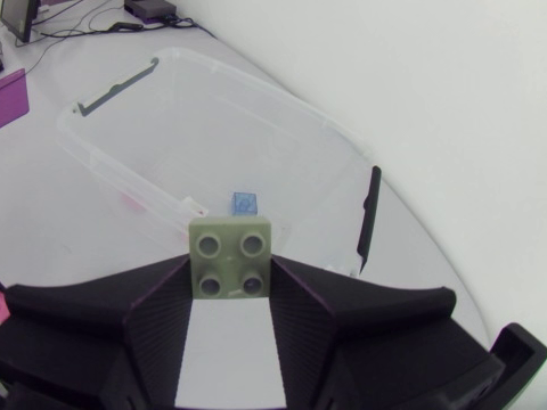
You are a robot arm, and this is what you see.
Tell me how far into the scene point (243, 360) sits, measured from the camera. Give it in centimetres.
27.2 centimeters.
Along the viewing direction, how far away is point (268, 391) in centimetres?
26.0 centimeters.
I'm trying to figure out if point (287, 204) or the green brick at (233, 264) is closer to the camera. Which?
The green brick at (233, 264).
